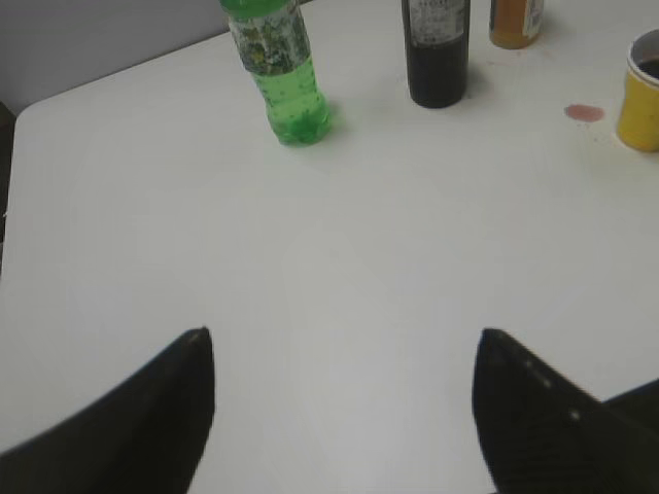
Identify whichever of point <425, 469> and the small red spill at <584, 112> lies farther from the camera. the small red spill at <584, 112>
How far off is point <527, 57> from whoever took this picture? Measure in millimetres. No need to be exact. 481 mm
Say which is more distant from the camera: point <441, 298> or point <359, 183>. point <359, 183>
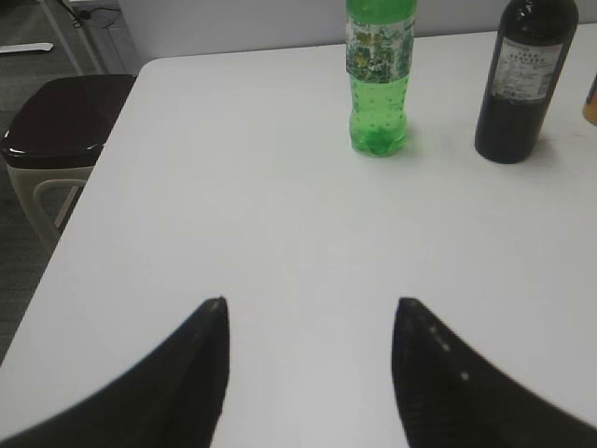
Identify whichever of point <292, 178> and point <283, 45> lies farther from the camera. point <283, 45>
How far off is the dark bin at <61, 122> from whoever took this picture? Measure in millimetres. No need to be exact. 763 mm
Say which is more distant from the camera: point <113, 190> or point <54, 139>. point <54, 139>
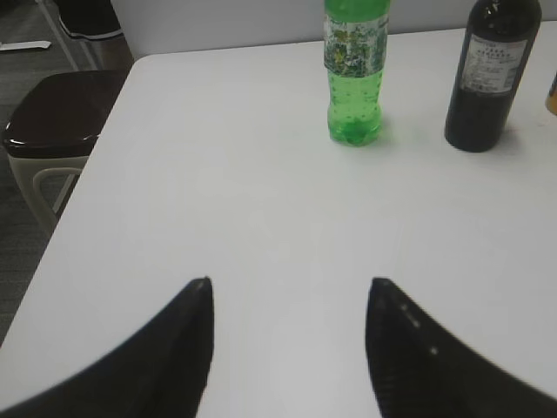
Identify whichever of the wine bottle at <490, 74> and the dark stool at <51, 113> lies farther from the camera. the dark stool
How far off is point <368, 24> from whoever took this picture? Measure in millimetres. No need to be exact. 355 mm
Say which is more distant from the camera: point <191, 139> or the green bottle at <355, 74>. point <191, 139>
